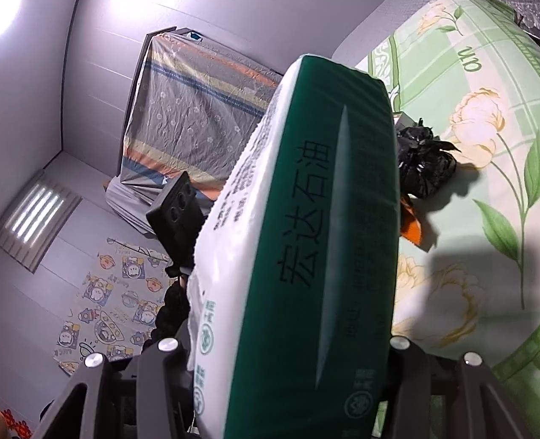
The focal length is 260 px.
[request] Please identify which of the spot at pixel [341, 105] and the spot at pixel [311, 30] is nearest the camera. Tell me briefly.
[reply] The spot at pixel [341, 105], it seems.
[request] camera to the spot at pixel [466, 131] distance pls
Give it in millimetres. Answer in a sentence.
[reply] I'd say 165 mm.
[request] the spot at pixel [240, 120] further than 2000 mm from cam
True or false?
[reply] false
[request] Does the spot at pixel [466, 344] fall at a range of less than 69 mm from the camera? True or false?
[reply] false
[request] Camera distance of the spot at pixel [349, 113] (millimetres)? Tell me briefly.
[reply] 96 mm.
